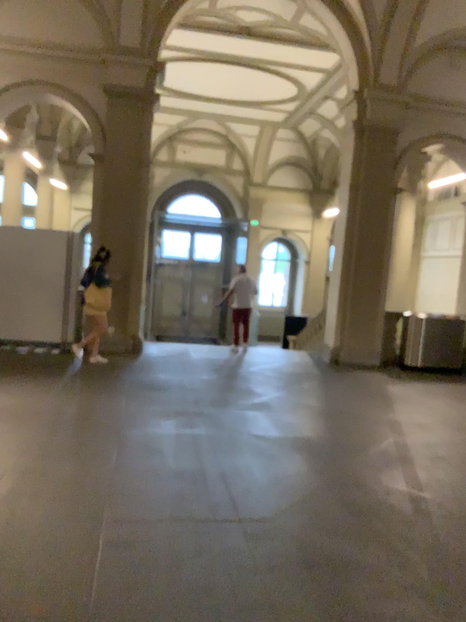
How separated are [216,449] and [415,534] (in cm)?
173

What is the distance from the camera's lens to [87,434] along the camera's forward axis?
4.45 m

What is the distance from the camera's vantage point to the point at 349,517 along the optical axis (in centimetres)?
335

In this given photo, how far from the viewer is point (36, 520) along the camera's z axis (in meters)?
3.01

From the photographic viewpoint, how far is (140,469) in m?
3.86

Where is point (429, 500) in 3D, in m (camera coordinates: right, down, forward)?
(1.38, 1.35, 3.71)

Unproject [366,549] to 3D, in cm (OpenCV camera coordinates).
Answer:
(75, 136, 298)

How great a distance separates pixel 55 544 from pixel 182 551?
2.19 feet

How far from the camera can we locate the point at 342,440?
192 inches

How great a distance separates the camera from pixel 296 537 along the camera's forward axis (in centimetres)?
305

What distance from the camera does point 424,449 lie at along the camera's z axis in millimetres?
4805

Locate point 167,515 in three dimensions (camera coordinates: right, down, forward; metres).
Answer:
(-0.40, 1.25, 3.19)

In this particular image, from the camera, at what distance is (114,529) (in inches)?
117

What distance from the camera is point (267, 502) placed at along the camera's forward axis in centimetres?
347
